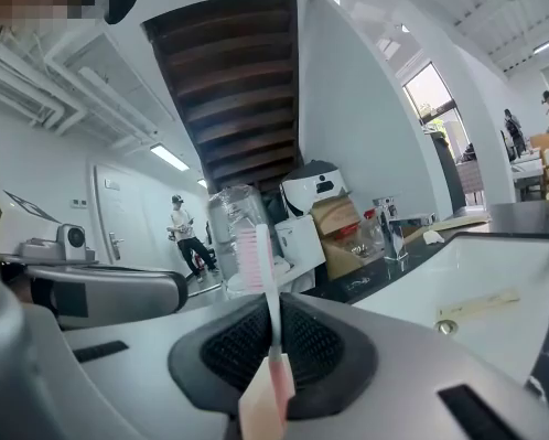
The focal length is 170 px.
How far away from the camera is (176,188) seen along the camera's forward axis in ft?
12.776

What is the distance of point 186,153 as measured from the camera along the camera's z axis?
318.1cm

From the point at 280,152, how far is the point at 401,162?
170.8cm

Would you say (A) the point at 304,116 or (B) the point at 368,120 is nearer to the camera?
(B) the point at 368,120

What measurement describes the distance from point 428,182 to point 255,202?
1261 mm

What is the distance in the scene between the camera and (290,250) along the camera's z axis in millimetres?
1150

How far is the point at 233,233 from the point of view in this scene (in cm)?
140.2

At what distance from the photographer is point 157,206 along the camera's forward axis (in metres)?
2.833

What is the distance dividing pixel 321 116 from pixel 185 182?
429.0 cm

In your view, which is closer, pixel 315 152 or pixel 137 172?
pixel 315 152

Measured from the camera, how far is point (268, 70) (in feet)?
4.269

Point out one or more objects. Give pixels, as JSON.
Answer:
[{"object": "pink toothbrush", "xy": [266, 291]}]

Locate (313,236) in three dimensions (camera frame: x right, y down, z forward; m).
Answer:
(0.253, 0.108, 1.058)

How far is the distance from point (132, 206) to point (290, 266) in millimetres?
2582

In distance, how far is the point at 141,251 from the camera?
2.080 m

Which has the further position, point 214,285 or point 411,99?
point 411,99

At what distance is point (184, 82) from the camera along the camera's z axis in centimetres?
120.6

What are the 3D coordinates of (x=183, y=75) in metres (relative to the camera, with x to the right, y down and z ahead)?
(-0.853, -1.344, 1.145)
